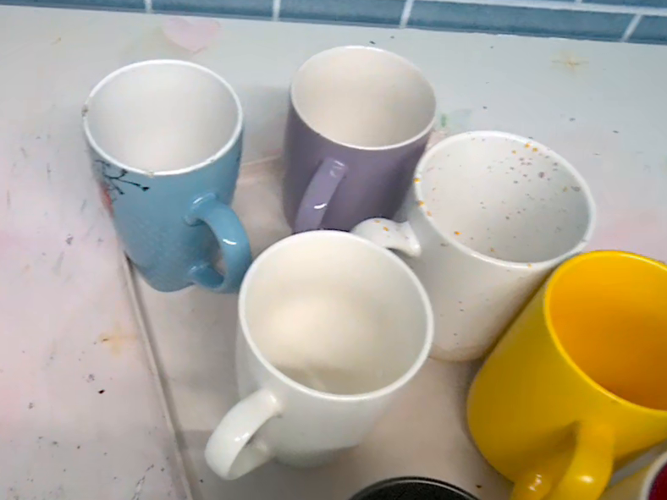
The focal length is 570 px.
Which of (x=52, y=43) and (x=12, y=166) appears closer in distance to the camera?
(x=12, y=166)

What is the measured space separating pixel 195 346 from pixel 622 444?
223 millimetres

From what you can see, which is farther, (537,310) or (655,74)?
(655,74)

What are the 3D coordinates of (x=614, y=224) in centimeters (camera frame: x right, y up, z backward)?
(19.8, 1.0, -46.9)

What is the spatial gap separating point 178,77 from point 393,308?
0.558 ft

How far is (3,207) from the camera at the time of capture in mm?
378

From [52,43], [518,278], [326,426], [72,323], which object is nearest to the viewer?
[326,426]

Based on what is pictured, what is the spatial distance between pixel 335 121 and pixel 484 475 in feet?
0.774

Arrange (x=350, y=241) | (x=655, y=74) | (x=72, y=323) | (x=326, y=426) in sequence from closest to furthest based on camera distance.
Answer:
(x=326, y=426)
(x=350, y=241)
(x=72, y=323)
(x=655, y=74)

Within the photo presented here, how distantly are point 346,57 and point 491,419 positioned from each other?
0.735 feet

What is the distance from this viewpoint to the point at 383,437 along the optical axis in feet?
1.062

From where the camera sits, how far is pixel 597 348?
33.4cm

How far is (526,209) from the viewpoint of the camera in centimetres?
35.9

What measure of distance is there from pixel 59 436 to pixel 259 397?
0.140 m

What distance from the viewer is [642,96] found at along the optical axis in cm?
57.2

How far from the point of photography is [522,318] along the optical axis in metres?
0.293

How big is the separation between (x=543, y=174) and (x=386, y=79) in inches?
4.47

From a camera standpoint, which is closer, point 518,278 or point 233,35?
point 518,278

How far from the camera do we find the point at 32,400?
11.66 inches

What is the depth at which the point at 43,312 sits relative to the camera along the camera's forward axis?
33.3 cm

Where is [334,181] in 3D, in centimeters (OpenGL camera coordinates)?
(-0.3, 3.3, -33.8)

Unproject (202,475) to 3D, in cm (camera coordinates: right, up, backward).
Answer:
(-7.2, -11.5, -28.9)

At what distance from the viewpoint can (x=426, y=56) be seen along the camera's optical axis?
0.563 m
